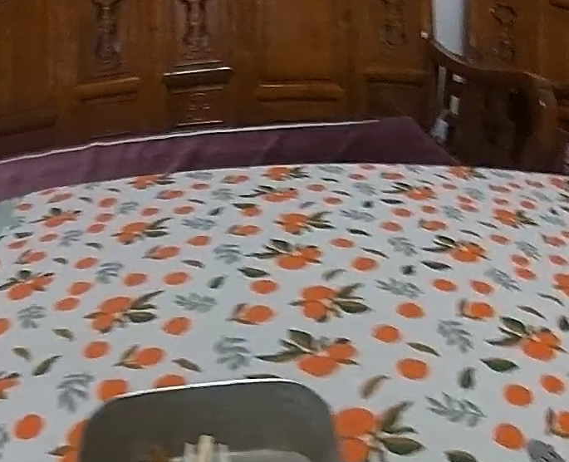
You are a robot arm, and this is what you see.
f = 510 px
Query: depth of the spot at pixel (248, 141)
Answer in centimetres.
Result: That's 112.8 centimetres.
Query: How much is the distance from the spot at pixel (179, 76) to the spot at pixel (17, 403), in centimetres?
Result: I'd say 105.8 centimetres.
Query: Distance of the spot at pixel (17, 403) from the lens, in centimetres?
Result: The camera is 30.1 centimetres from the spot at pixel (17, 403).
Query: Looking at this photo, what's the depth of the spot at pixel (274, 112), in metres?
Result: The camera is 1.267 metres from the spot at pixel (274, 112).
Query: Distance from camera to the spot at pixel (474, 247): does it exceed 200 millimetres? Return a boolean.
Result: True
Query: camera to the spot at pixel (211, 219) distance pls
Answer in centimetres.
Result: It's 53.6 centimetres away.
